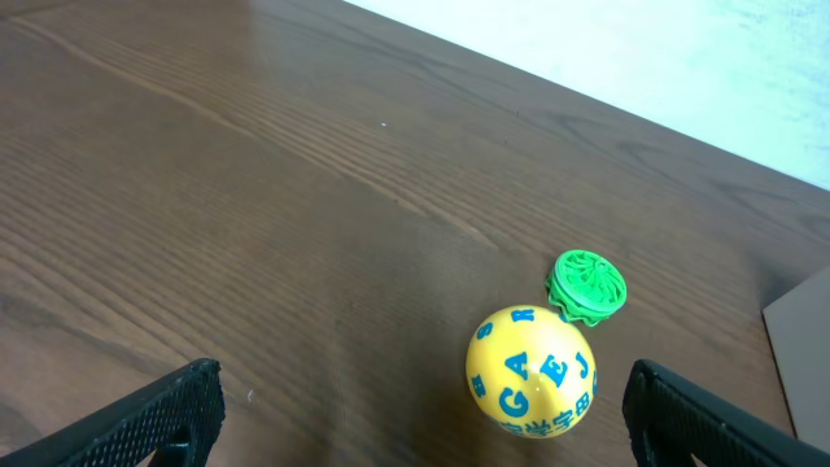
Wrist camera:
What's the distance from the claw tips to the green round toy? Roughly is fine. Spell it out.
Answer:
Twenty-two centimetres.
